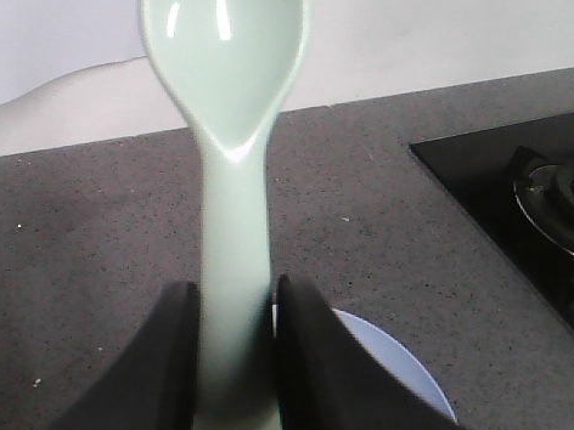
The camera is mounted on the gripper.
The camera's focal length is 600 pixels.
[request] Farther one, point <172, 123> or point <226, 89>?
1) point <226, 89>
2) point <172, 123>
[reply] 2
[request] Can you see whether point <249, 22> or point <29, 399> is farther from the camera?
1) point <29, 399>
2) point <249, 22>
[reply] 1
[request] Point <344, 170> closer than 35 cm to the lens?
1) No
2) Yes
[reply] 1
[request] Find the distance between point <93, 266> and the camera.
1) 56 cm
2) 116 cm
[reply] 1
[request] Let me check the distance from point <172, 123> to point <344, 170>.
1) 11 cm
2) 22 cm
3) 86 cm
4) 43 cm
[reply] 2
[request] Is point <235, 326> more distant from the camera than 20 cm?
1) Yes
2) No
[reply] 2
